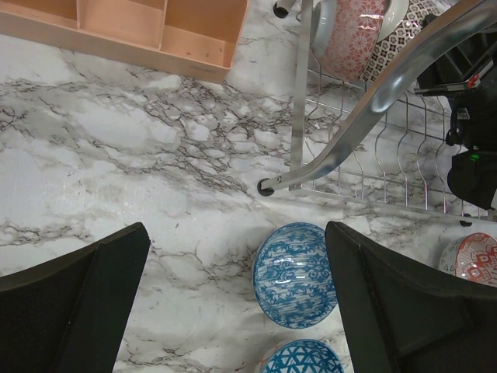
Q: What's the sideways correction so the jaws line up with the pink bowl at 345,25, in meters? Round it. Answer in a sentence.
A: The TCP must translate sideways to align with the pink bowl at 345,25, by 0.11 meters to the right.
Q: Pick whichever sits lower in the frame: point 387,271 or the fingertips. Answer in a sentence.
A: Point 387,271 is lower in the frame.
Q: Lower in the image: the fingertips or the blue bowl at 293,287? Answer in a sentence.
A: In the image, the blue bowl at 293,287 appears lower than the fingertips.
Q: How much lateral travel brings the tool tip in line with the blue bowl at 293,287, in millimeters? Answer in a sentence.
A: The lateral move that lines the hand up with the blue bowl at 293,287 is 62 millimeters to the right.
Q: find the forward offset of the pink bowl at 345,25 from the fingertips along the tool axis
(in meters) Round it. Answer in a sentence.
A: Depth-wise, along the approach, the pink bowl at 345,25 lies in front of the fingers by 0.26 meters.
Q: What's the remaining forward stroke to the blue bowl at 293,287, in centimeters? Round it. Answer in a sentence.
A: The axial distance from the jaws to the blue bowl at 293,287 is 7 centimeters.
